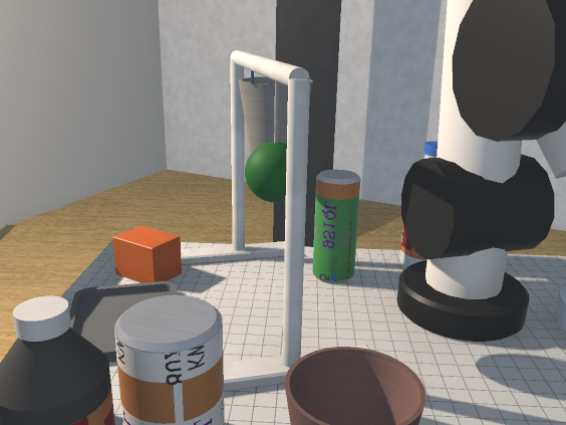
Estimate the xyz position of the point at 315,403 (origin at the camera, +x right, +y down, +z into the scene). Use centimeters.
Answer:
(2.3, 13.4, 38.4)

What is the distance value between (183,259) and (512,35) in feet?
1.623

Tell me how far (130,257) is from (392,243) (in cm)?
233.1

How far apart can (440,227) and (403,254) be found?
20.2 cm

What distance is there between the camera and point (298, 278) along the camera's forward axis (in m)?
0.466

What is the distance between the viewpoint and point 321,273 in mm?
681

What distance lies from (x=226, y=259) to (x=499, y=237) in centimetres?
34.9

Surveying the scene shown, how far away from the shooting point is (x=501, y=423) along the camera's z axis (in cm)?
44.8

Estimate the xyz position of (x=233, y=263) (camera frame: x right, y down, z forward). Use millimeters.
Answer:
(-67, 69, 733)

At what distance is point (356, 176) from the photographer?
0.653 metres

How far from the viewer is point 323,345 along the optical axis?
0.551m

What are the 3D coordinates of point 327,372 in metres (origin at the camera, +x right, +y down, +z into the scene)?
(0.031, 0.112, 0.386)

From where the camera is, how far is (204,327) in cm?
36.9

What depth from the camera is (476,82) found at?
387 millimetres

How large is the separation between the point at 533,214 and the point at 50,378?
0.455 meters

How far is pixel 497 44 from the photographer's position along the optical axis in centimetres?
36.3

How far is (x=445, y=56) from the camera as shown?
550mm
